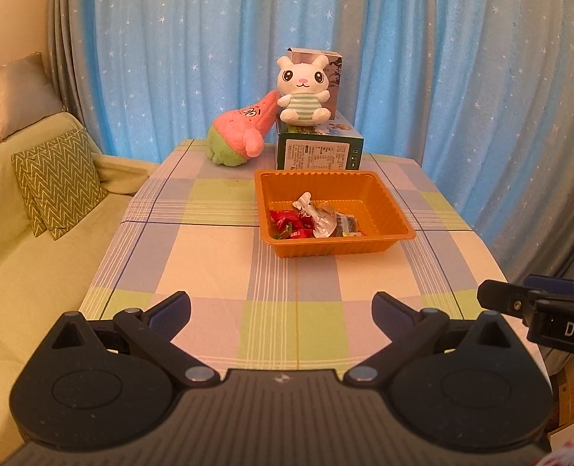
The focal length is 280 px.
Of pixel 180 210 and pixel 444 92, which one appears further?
pixel 444 92

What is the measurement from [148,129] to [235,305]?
111.7cm

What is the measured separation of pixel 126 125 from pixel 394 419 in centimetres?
147.4

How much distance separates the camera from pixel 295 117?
23.64 inches

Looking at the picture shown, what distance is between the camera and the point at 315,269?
0.472 m

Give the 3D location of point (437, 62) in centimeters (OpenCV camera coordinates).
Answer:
(50.2, -56.1, 69.6)

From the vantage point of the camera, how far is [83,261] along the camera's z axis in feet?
2.682

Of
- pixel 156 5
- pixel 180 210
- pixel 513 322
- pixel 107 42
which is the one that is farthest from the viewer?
pixel 107 42

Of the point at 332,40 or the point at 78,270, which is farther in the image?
the point at 78,270

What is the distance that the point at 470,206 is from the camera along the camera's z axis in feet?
3.213

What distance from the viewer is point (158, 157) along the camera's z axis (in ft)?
4.072

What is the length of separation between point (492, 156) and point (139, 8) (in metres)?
1.538

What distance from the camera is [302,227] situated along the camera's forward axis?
1.732 feet

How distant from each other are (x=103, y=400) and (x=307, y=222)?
0.494m

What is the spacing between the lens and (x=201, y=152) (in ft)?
2.554

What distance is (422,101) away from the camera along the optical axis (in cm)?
75.1

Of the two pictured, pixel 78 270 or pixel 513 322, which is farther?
pixel 78 270

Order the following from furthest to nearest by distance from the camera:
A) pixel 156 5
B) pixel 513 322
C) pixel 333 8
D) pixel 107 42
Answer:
pixel 107 42, pixel 156 5, pixel 333 8, pixel 513 322

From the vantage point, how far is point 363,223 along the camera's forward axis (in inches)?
22.49

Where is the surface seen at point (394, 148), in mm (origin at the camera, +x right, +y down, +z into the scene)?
(398, -309, 939)

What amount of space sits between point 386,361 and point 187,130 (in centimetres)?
121.2

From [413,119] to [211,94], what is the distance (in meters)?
0.739

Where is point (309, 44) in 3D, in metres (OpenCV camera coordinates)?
(0.078, -0.634, 0.782)
